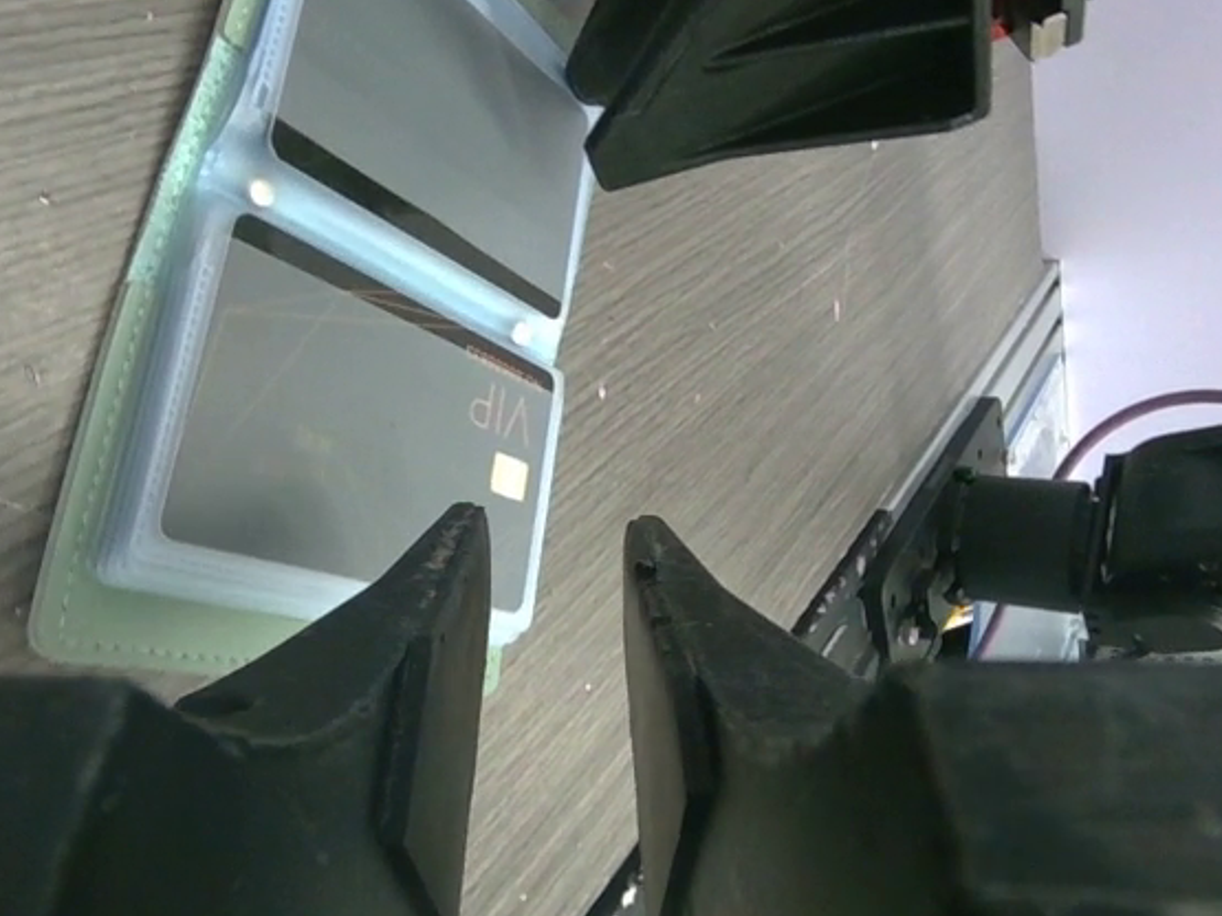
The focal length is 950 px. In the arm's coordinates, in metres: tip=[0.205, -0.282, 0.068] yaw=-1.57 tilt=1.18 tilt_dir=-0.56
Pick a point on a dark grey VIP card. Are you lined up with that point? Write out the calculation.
Dark grey VIP card: pixel (371, 417)
Going straight down, the gripper lands at: (381, 519)
Error right in the picture ≈ -0.003 m
Error up in the picture ≈ 0.018 m
Picture right, in the arm's axes = (cos(yaw), sin(yaw)) = (cos(-1.57), sin(-1.57)) = (0.001, -1.000)
Picture up, in the arm's axes = (-sin(yaw), cos(yaw)) = (1.000, 0.001)
Move = error right * picture right + error up * picture up = -0.003 * (0.001, -1.000) + 0.018 * (1.000, 0.001) = (0.018, 0.003) m
New position = tip + move = (0.205, -0.282) + (0.018, 0.003) = (0.223, -0.279) m
Distance to move = sqrt(0.018^2 + 0.003^2) = 0.018 m
Lined up (within 0.02 m)? 0.018 < 0.02, so yes
